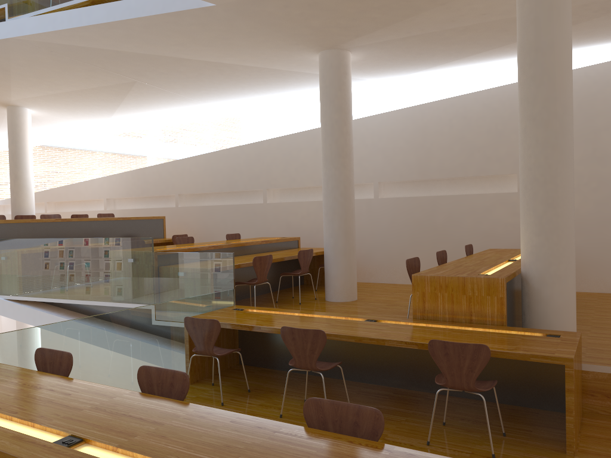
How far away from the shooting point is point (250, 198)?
10155mm

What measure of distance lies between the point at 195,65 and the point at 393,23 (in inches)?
129

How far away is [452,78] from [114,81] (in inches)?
212

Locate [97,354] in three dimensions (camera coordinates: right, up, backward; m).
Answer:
(-1.65, -1.00, -4.19)

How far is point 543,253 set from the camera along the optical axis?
4381 millimetres

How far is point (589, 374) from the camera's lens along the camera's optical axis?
12.6 feet

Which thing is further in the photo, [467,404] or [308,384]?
[308,384]

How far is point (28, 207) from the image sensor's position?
10.6m

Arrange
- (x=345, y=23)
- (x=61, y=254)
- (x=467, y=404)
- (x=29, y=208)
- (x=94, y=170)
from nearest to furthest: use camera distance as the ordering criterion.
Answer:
1. (x=467, y=404)
2. (x=345, y=23)
3. (x=61, y=254)
4. (x=29, y=208)
5. (x=94, y=170)

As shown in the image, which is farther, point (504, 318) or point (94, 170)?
point (94, 170)

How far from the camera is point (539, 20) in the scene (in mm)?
4331

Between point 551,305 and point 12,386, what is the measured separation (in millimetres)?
3942

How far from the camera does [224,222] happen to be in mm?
10217

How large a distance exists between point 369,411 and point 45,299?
5798 mm

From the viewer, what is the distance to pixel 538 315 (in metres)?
4.43

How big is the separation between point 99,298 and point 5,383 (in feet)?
11.2

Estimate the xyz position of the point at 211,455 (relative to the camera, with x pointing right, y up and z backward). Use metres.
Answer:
(-0.36, -0.87, -2.03)

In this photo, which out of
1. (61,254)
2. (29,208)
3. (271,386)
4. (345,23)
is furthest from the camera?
(29,208)

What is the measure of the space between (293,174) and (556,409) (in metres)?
6.27

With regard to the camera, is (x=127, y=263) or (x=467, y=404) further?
(x=127, y=263)

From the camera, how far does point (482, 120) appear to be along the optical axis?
7702 millimetres

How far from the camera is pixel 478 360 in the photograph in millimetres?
3263

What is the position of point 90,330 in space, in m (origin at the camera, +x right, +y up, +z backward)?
(-1.68, -0.79, -4.14)
